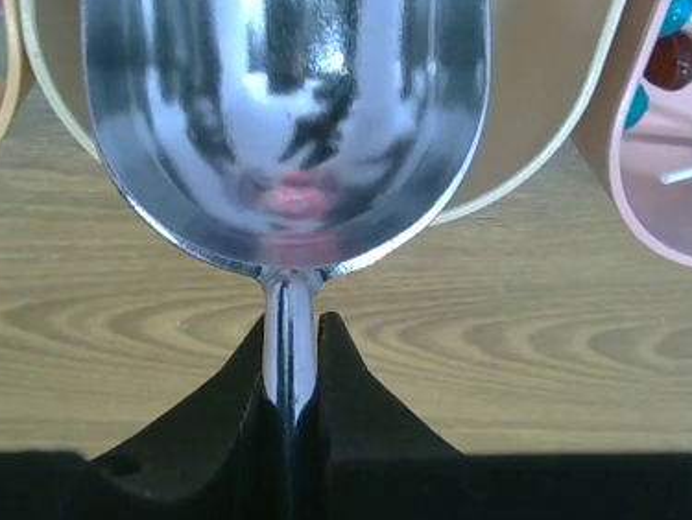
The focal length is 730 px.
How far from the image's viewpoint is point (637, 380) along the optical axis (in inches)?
9.77

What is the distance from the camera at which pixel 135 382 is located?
0.230 metres

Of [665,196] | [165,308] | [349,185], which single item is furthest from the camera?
[165,308]

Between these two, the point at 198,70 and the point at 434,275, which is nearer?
the point at 198,70

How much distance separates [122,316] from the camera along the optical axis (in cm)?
21.3

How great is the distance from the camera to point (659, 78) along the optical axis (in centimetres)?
16.4

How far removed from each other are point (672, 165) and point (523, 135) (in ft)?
0.191

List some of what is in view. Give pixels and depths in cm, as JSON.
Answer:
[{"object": "metal scoop", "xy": [283, 10], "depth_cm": 9.9}]

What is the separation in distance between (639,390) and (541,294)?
0.061 m

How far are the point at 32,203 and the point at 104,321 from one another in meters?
0.043

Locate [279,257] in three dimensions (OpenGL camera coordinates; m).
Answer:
(-0.010, 0.000, -0.106)

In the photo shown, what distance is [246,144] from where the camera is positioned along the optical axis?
0.103 meters

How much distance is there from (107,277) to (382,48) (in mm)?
130

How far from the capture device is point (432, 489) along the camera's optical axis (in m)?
0.034

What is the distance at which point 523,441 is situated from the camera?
0.861ft

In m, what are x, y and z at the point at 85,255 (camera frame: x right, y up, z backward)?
(-0.072, 0.001, -0.199)

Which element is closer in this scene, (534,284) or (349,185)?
(349,185)

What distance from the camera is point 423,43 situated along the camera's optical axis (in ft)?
0.341
